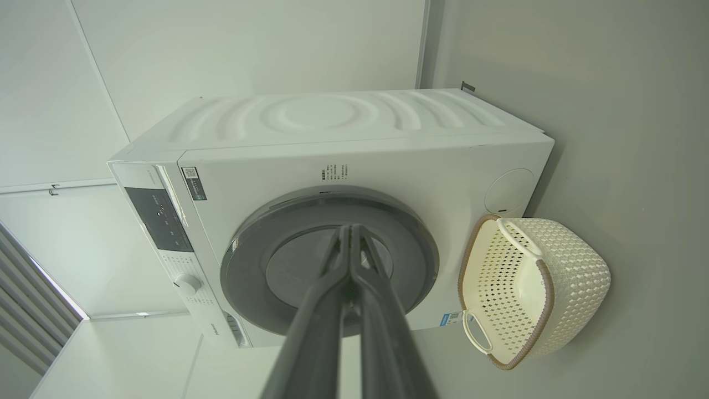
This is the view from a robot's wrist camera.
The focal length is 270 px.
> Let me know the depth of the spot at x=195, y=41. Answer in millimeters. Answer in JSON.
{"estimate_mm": 923}
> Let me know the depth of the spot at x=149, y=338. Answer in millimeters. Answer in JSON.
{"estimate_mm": 1487}
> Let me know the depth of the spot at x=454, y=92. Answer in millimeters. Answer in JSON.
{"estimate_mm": 869}
